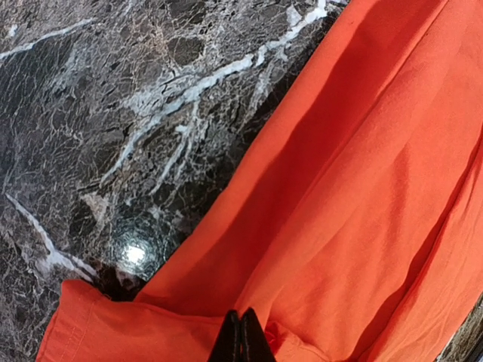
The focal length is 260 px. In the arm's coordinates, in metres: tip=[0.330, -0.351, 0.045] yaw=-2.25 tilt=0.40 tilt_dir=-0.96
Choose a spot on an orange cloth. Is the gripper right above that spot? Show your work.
Orange cloth: pixel (343, 230)
Spot straight below the gripper: (235, 294)
Gap right in the image: about 0.054 m
Gap up in the image: about 0.028 m
Image right, in the arm's axes = (cos(yaw), sin(yaw)) = (cos(-2.25), sin(-2.25)) = (-0.628, -0.778)
Image up, in the arm's axes = (-sin(yaw), cos(yaw)) = (0.778, -0.628)
Move = gap right * image right + gap up * image up = 0.054 * (-0.628, -0.778) + 0.028 * (0.778, -0.628) = (-0.012, -0.060) m
Goal = tip + move = (0.330, -0.351) + (-0.012, -0.060) = (0.318, -0.411) m
Length of the move = sqrt((-0.012)^2 + (-0.060)^2) = 0.061 m
Lined up (within 0.02 m)? 0.061 >= 0.02, so no
